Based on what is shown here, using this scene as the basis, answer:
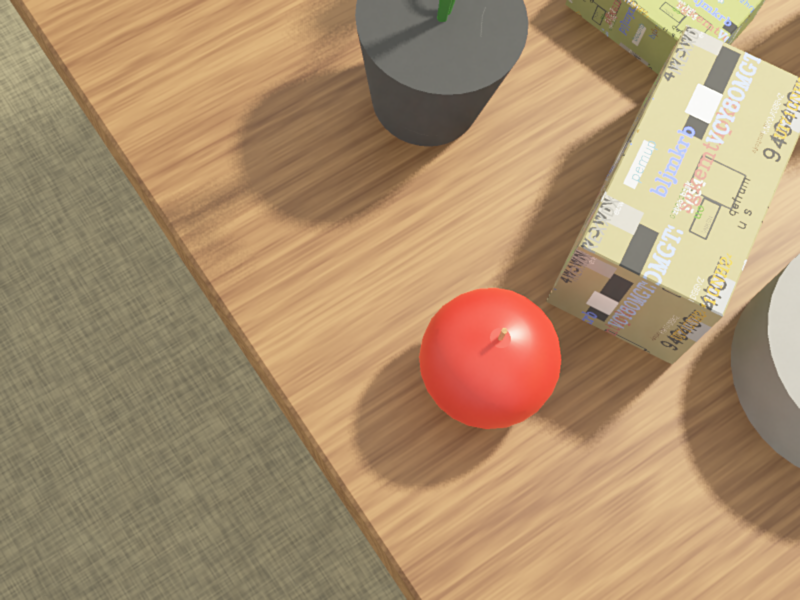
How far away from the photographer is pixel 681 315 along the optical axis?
1.694 ft

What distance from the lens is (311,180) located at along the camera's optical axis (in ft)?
1.918

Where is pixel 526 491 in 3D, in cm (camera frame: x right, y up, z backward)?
(5.9, -9.0, -53.8)

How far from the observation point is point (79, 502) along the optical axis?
3.789 feet

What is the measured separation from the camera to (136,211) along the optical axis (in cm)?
126.9

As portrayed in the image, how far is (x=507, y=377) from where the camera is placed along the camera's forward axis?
0.498 metres

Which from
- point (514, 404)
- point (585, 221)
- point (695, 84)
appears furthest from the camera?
point (585, 221)

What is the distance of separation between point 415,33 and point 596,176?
13.0cm

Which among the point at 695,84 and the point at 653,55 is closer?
the point at 695,84

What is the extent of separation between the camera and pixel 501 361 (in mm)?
498

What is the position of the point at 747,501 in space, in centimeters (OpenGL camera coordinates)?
(16.5, -9.6, -54.6)

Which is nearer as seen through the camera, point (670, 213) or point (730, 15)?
point (670, 213)

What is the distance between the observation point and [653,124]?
1.735 ft

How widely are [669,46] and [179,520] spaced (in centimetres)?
75.4

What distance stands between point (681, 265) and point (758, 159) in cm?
6.8

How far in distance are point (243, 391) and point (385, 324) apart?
2.205 ft

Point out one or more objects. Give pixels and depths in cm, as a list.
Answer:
- box (683, 198): 51.7 cm

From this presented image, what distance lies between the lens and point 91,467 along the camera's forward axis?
116.8 centimetres
